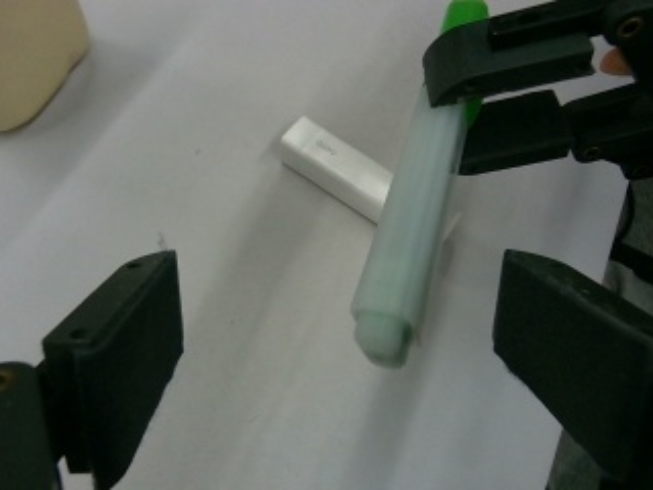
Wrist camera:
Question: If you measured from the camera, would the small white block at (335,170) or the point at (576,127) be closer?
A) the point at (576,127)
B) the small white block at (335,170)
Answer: A

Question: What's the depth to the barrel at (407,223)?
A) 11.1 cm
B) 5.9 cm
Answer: A

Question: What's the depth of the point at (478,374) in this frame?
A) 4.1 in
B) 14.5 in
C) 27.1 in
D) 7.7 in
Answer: D

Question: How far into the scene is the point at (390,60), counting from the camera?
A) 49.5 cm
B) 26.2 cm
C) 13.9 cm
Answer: B

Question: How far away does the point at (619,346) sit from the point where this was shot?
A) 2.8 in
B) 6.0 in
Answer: A

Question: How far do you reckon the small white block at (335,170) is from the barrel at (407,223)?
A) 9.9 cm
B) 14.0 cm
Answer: A

